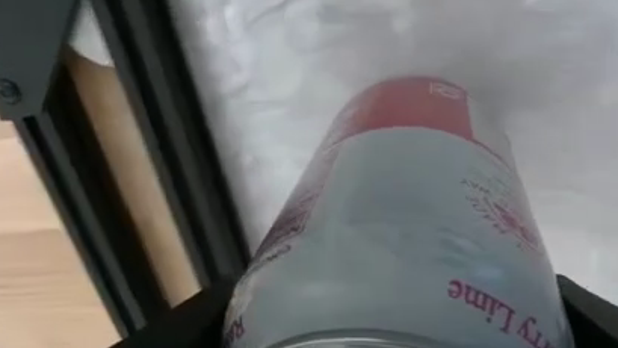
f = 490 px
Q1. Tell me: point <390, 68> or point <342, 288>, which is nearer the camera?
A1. point <342, 288>

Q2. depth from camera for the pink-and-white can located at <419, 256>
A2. around 72 mm

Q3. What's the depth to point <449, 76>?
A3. around 170 mm

